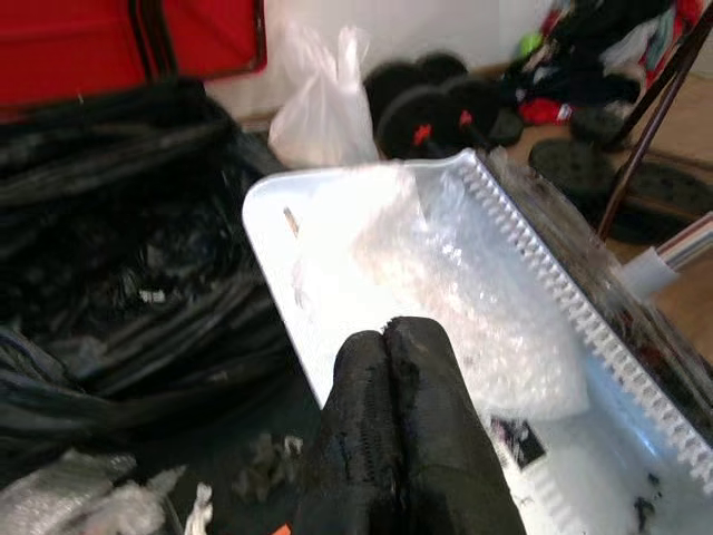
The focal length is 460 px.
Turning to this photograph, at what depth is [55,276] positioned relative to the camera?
641 mm

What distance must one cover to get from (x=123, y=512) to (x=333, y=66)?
89.9 centimetres

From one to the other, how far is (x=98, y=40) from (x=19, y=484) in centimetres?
76.5

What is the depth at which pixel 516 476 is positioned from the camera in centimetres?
22.7

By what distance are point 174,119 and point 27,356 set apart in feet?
1.372

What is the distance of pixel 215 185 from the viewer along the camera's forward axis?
75.4cm

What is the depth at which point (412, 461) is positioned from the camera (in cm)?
6.2

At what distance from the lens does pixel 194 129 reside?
0.657 meters

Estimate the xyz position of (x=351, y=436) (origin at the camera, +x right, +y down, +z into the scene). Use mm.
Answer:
(-1, 25, 66)

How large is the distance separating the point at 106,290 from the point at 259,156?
1.030 ft

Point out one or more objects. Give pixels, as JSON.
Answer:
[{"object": "pan", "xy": [333, 234]}]

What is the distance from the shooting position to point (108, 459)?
608 millimetres

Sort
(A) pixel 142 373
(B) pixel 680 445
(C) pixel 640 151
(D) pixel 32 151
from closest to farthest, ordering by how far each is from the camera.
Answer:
1. (B) pixel 680 445
2. (A) pixel 142 373
3. (D) pixel 32 151
4. (C) pixel 640 151

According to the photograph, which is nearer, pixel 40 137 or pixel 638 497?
pixel 638 497

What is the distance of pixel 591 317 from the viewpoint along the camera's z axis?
0.804 ft

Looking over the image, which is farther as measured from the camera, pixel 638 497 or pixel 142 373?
pixel 142 373

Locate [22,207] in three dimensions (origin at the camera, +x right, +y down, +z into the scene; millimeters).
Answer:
(-425, -76, 564)

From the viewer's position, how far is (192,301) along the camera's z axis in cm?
56.1
